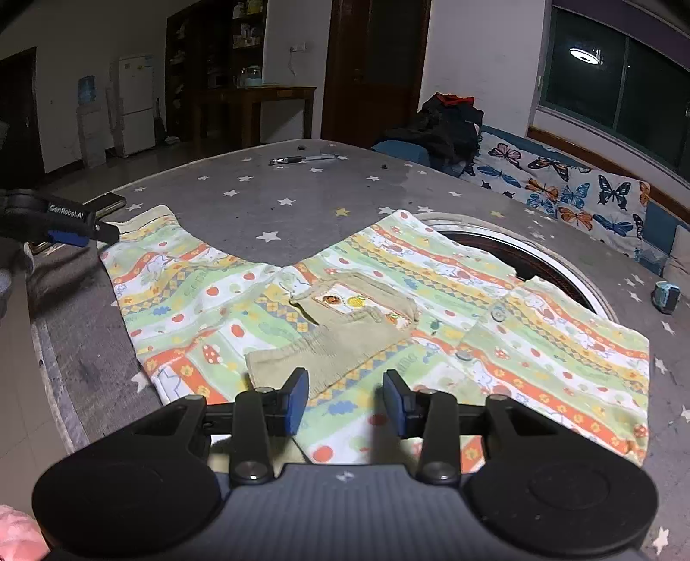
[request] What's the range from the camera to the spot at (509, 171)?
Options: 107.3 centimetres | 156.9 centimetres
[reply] 156.9 centimetres
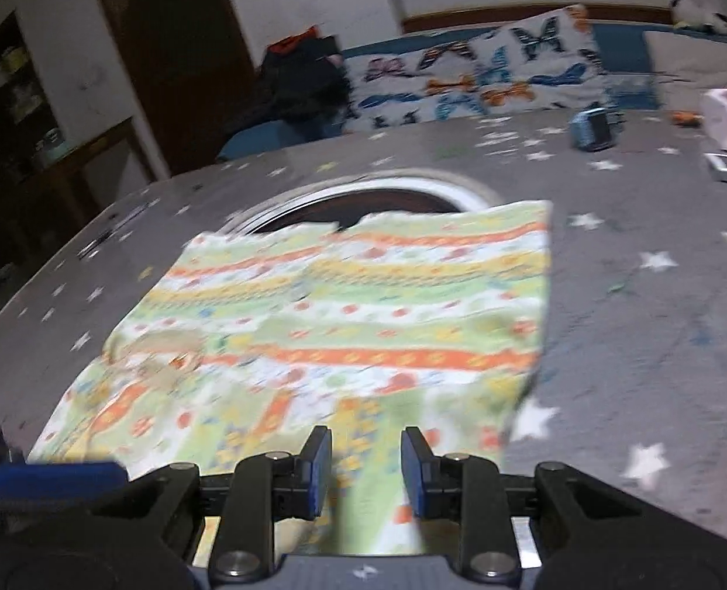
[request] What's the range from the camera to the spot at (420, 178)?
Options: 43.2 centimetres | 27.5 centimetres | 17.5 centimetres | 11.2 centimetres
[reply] 43.2 centimetres
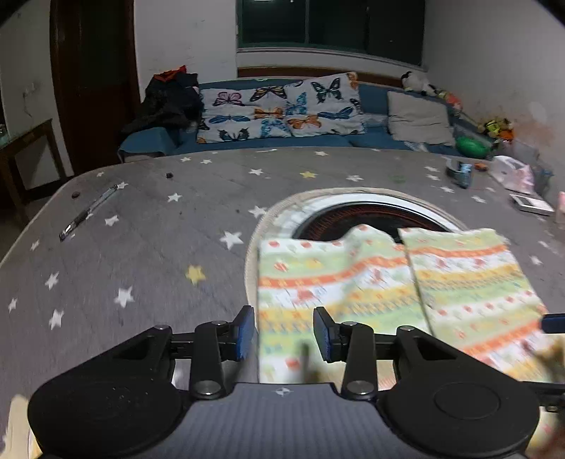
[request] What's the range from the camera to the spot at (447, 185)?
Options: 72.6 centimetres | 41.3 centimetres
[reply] 41.3 centimetres
